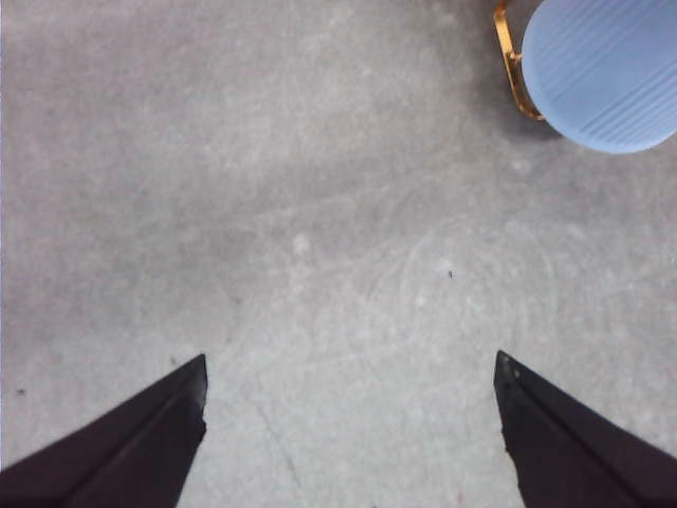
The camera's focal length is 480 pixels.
**Question:** camera to the point at <460, 283> distance pls
Give it in centimetres.
**Answer:** 25.6cm

**Question:** Let me check the distance from the point at <639, 428> to the point at <328, 362>. Give it in centimetres.
**Answer:** 16.9cm

**Question:** how far between the point at <260, 37> and the point at <460, 283>
Give it in centimetres.
**Answer:** 17.0cm

**Question:** For this image, determine the depth of the point at <260, 37>. Give it in centimetres.
**Answer:** 25.9cm

**Question:** Kindly provide the distance between the point at <445, 476> and the point at <61, 413>. Give it in centimetres.
**Answer:** 19.4cm

**Question:** Give me the depth of the point at <328, 362>. Give it in centimetres.
**Answer:** 24.8cm

**Question:** Estimate the distance between the camera and the point at <437, 61>. Give it in centimetres.
**Answer:** 26.5cm

**Question:** Work out how far the point at <61, 413> is from the camera's viewpoint. Give it in centimetres.
**Answer:** 23.7cm

